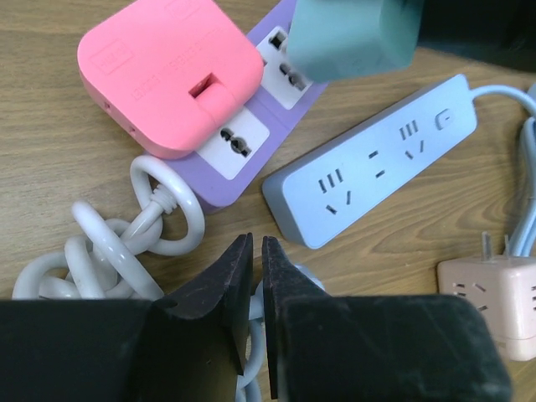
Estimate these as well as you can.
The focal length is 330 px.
To get to the white power strip at <321, 193> in this view, which way must the purple power strip at <216, 192> slide, left or right?
=> right
The white plug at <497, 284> is fixed in place; which horizontal direction should the purple power strip at <216, 192> be shifted to reach it?
=> right
In the wrist camera image, which vertical direction is the white power strip at <321, 193> from the white plug? Reply with down or up.
=> up
